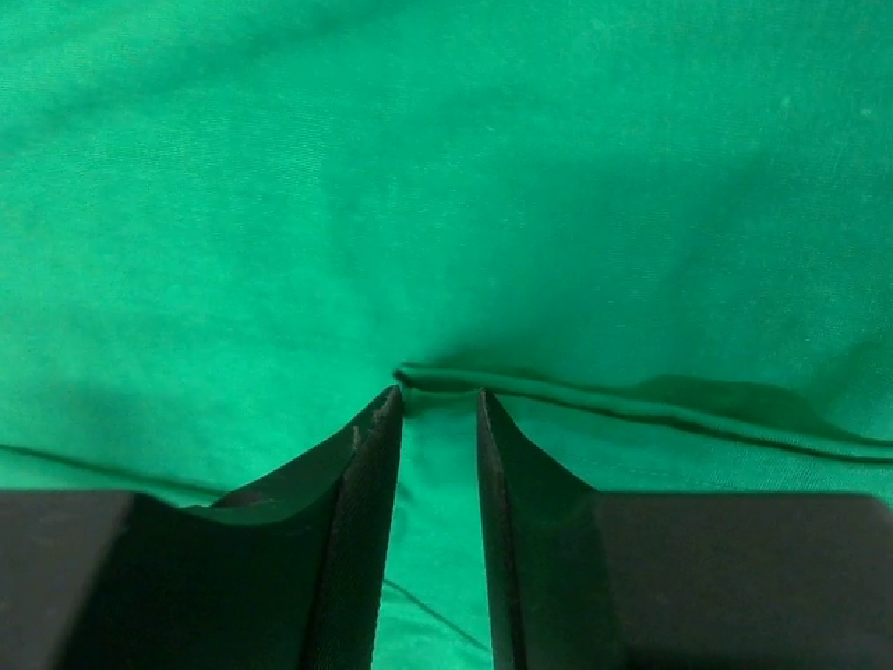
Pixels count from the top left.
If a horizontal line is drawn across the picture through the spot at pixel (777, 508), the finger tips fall above it.
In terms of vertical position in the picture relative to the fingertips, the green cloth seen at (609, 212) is further up.
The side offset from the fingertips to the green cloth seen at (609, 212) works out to 0.04 m right.
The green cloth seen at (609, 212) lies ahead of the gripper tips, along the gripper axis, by 0.02 m.
